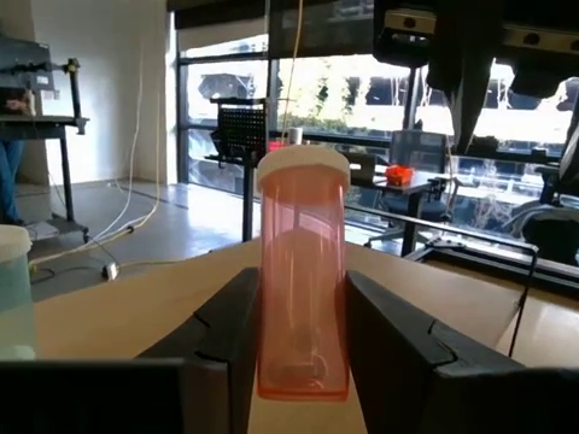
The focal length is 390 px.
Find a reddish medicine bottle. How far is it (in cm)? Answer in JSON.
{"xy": [300, 280], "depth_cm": 9.8}
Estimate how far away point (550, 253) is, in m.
2.675
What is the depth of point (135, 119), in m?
5.108
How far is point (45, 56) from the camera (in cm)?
291.2
